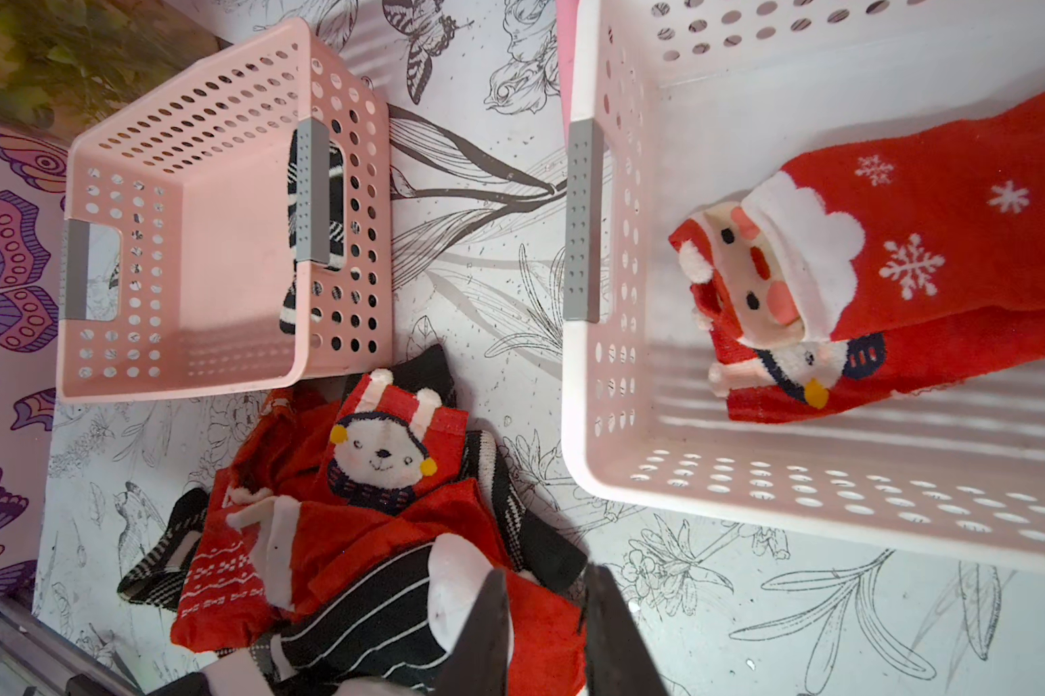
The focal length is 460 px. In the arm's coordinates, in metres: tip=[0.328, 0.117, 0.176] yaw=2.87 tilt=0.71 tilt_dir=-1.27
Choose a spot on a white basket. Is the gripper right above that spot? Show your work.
White basket: pixel (1041, 467)
Where the gripper would land: (640, 508)
Error right in the image ≈ 0.143 m
Error up in the image ≈ 0.012 m
Image right, in the arm's axes = (cos(yaw), sin(yaw)) = (cos(2.87), sin(2.87)) = (-0.963, 0.268)
Image up, in the arm's axes = (-sin(yaw), cos(yaw)) = (-0.268, -0.963)
Move = error right × image right + error up × image up = 0.143 × (-0.963, 0.268) + 0.012 × (-0.268, -0.963) = (-0.141, 0.027) m
Target = tip + move = (0.328, 0.117) + (-0.141, 0.027) = (0.187, 0.144) m
Distance to move = √((-0.141)² + 0.027²) = 0.144 m
Lined up (within 0.02 m)? 0.144 ≥ 0.02, so no
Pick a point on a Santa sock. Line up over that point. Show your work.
Santa sock: pixel (1041, 207)
Where the gripper would land: (640, 508)
Error right in the image ≈ 0.139 m
Error up in the image ≈ 0.104 m
Image right, in the arm's axes = (cos(yaw), sin(yaw)) = (cos(2.87), sin(2.87)) = (-0.963, 0.268)
Image up, in the arm's axes = (-sin(yaw), cos(yaw)) = (-0.268, -0.963)
Move = error right × image right + error up × image up = 0.139 × (-0.963, 0.268) + 0.104 × (-0.268, -0.963) = (-0.162, -0.063) m
Target = tip + move = (0.328, 0.117) + (-0.162, -0.063) = (0.166, 0.054) m
Distance to move = √((-0.162)² + (-0.063)²) = 0.174 m
Lined up to begin with (within 0.02 m)? 0.174 ≥ 0.02, so no
